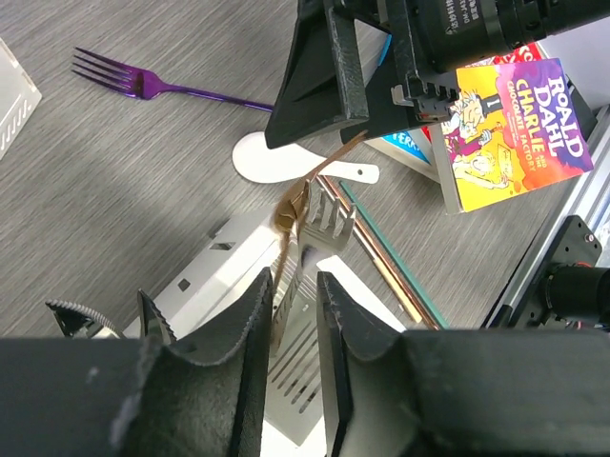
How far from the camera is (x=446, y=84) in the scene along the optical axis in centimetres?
22.9

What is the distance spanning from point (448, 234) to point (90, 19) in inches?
14.62

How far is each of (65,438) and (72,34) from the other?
327 mm

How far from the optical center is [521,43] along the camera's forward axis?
0.615ft

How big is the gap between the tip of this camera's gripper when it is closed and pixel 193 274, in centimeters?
9.4

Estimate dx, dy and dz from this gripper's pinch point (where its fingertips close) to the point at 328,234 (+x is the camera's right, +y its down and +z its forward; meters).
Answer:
(0.013, -0.016, 0.010)

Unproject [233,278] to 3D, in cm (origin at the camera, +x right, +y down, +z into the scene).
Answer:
(-3.4, 2.2, 17.5)

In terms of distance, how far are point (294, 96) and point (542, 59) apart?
322 mm

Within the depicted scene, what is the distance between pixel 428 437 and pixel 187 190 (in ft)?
0.931

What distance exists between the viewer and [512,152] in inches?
14.21

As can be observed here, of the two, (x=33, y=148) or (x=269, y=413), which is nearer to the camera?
(x=269, y=413)

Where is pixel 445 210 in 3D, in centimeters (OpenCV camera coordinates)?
(14.8, -2.1, 39.6)

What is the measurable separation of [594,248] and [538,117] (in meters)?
0.214

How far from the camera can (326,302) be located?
0.361 feet

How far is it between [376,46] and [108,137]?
26.3 centimetres

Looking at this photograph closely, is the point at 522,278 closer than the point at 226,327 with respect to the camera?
No

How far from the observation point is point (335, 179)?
0.346 m

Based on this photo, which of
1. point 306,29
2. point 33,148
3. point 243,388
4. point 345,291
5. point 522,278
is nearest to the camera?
point 243,388

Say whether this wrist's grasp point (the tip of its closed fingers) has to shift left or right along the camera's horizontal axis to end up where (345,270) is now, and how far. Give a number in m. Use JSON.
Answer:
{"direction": "right", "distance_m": 0.024}

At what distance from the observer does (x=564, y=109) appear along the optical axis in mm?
397

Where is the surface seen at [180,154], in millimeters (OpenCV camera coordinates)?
(-99, -60, 294)

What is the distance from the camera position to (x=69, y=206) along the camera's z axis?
263 millimetres

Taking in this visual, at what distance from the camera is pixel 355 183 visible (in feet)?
1.162

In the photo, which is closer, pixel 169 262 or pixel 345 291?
pixel 345 291

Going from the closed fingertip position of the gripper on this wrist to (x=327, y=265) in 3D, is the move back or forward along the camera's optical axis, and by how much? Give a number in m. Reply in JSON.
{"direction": "forward", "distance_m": 0.047}

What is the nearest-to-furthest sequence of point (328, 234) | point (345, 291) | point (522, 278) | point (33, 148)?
point (345, 291) < point (328, 234) < point (33, 148) < point (522, 278)

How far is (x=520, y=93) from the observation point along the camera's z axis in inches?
14.61
